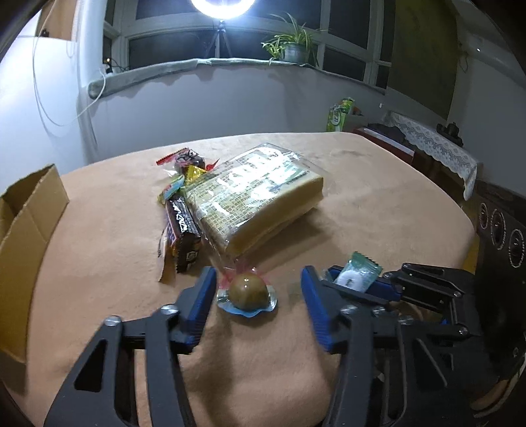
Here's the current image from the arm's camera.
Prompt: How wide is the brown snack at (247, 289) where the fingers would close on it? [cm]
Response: About 2.5 centimeters

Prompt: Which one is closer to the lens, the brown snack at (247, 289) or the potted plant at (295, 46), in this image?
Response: The brown snack

